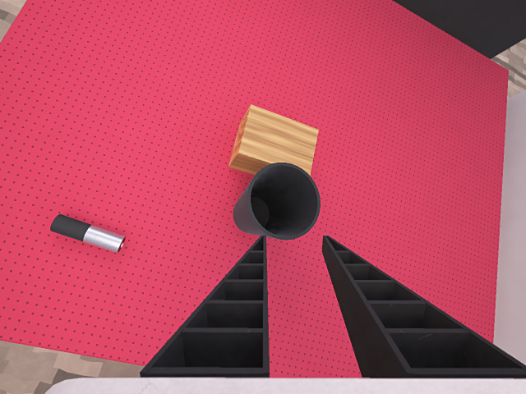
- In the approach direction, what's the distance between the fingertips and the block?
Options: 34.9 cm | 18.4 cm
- 18.4 cm
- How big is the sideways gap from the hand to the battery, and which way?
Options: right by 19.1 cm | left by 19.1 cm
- left by 19.1 cm
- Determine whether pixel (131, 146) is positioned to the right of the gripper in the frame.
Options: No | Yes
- No
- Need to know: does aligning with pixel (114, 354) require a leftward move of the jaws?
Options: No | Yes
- Yes
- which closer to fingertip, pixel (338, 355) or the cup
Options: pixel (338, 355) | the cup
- the cup
